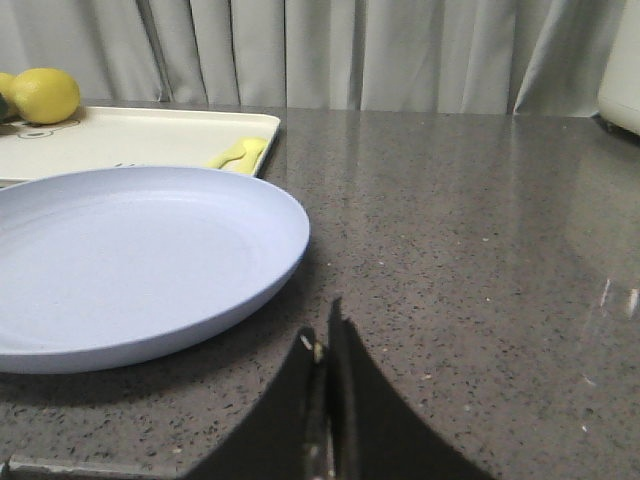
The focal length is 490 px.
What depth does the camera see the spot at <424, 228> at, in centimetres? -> About 37.2 centimetres
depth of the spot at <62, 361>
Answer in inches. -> About 7.7 inches
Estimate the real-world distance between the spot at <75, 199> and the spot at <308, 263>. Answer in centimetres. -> About 18.2 centimetres
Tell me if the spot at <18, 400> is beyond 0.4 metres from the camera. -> Nope
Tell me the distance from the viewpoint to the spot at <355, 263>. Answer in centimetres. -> About 32.3 centimetres
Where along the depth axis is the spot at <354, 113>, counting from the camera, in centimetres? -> About 71.7 centimetres
